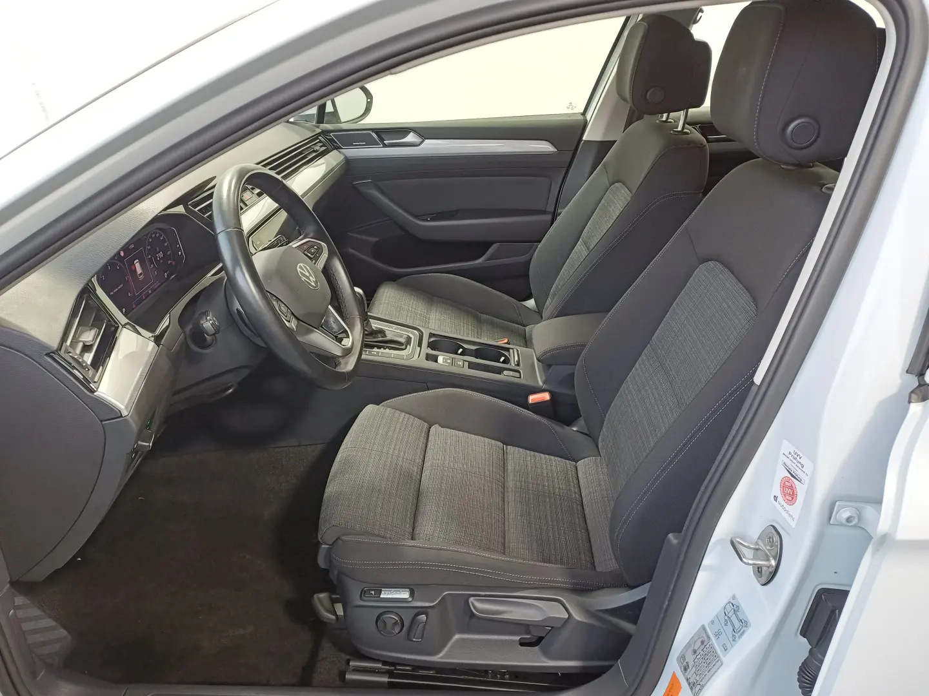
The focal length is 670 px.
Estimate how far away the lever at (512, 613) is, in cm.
97.5
